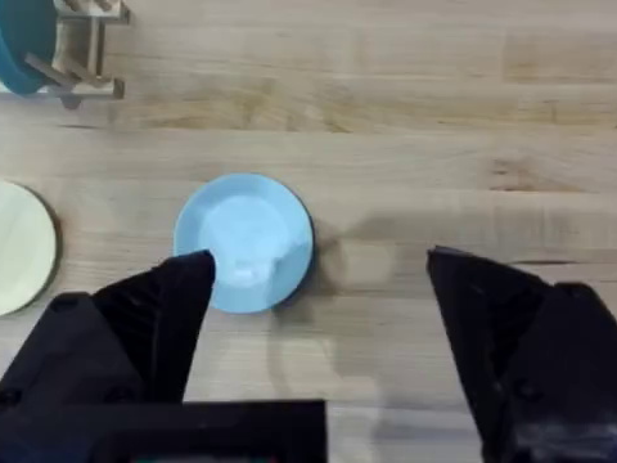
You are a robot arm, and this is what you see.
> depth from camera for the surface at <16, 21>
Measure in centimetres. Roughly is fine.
32 centimetres
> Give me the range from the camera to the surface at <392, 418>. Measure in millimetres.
377 millimetres
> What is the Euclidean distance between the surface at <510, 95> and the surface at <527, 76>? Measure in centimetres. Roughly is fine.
2 centimetres
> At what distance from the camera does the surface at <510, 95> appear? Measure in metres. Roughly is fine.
0.39 metres
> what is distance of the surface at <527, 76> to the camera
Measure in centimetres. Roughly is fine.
39 centimetres
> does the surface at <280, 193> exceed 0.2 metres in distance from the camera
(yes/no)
yes
